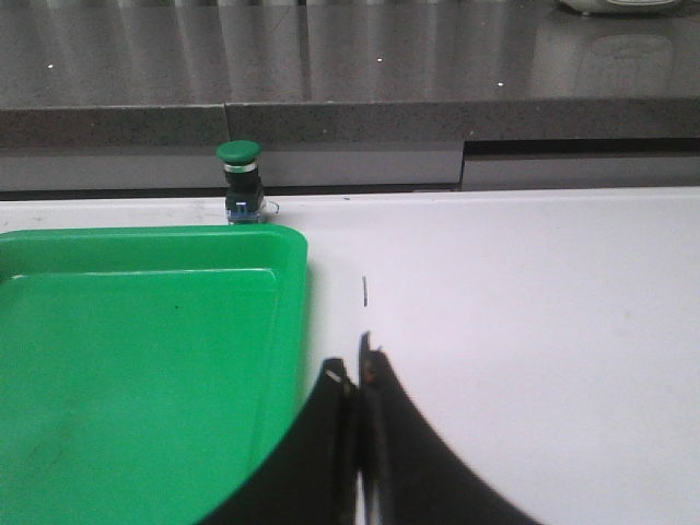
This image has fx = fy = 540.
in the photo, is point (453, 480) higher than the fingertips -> No
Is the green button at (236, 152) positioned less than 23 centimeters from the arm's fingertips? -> No
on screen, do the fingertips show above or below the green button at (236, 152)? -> Below
